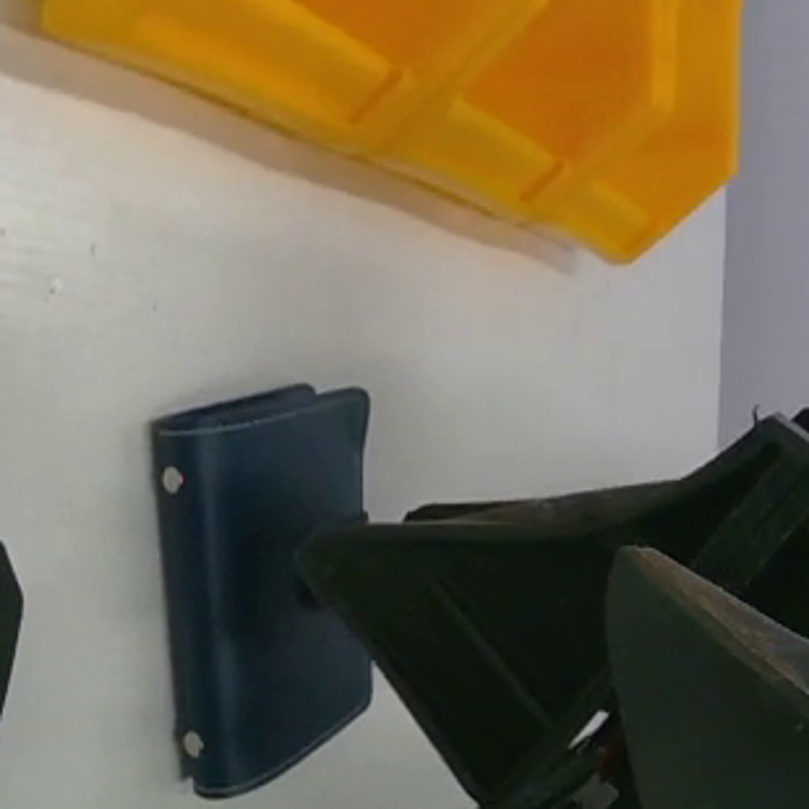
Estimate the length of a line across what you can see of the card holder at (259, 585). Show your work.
Actual size ≈ 10.8 cm
Edge pixels: (260, 393), (264, 784)
Apparent size = √((264 − 260)² + (784 − 393)²) = 391 px
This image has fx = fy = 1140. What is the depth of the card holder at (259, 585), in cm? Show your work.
Distance = focal length × actual size ÷ apparent size = 1140 × 10.8 ÷ 391 = 31.5 cm
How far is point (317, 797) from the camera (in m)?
0.37
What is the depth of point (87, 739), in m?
0.28
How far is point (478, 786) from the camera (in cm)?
25.0
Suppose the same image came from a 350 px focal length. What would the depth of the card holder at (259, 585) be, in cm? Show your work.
Distance = focal length × actual size ÷ apparent size = 350 × 10.8 ÷ 391 = 9.7 cm
